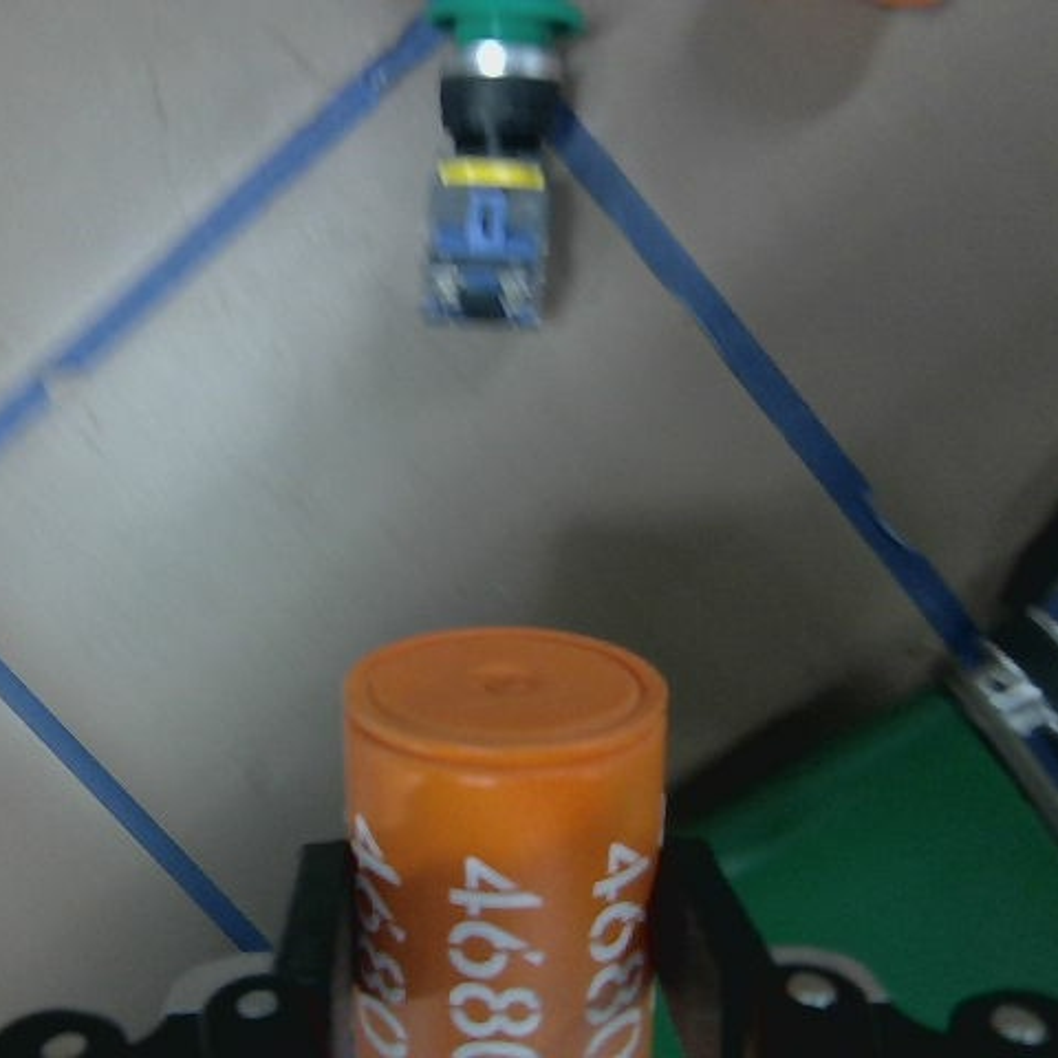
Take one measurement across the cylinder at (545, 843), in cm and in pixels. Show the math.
Physical size: about 4.3 cm
Edge pixels: (349, 843), (662, 843)
Size in the image = 662 - 349 = 313 px
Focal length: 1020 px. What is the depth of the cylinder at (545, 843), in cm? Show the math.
Depth = focal length * physical size / size in the image = 1020 * 4.3 / 313 = 14.0 cm
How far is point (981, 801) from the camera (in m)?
0.231
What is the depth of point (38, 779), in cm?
33.8
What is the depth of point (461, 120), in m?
0.246
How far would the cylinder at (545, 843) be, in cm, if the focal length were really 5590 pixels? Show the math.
Depth = focal length * physical size / size in the image = 5590 * 4.3 / 313 = 76.8 cm
